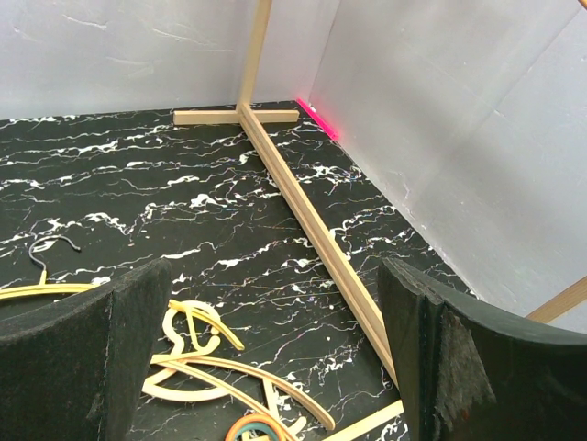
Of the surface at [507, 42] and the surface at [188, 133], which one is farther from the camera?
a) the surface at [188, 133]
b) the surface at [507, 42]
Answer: a
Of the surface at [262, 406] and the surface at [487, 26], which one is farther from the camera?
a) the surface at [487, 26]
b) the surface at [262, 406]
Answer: a
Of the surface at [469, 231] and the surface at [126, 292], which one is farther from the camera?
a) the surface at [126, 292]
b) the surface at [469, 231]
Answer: b
